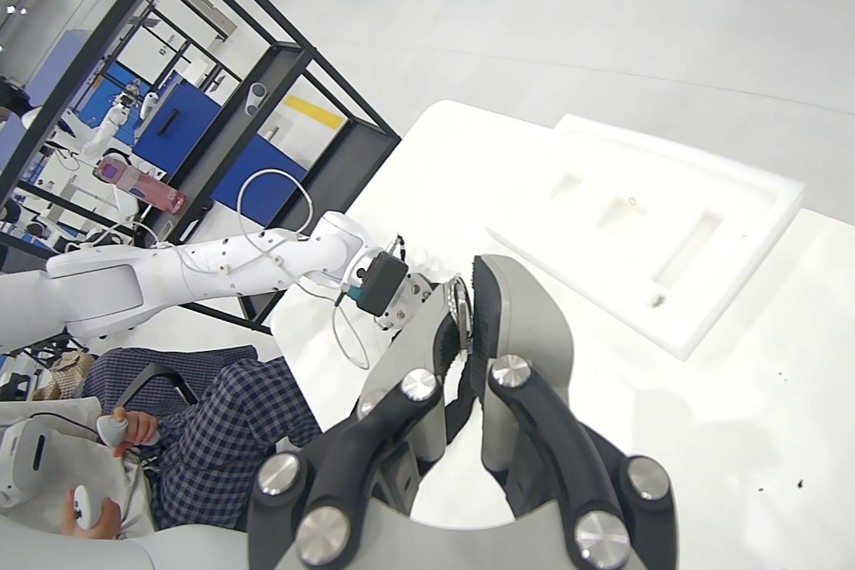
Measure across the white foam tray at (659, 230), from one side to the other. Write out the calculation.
Actual size ≈ 21.0 cm
Edges: (588, 298), (687, 146)
Size in pixels = √((687 - 588)² + (298 - 146)²) = 181 px
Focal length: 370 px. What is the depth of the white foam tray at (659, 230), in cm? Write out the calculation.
Distance = focal length × actual size / size in pixels = 370 × 21.0 / 181 = 42.9 cm
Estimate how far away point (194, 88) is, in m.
1.58
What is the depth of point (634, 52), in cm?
132.2
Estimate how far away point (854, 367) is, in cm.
30.0
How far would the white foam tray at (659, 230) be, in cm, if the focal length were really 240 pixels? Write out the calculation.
Distance = focal length × actual size / size in pixels = 240 × 21.0 / 181 = 27.8 cm
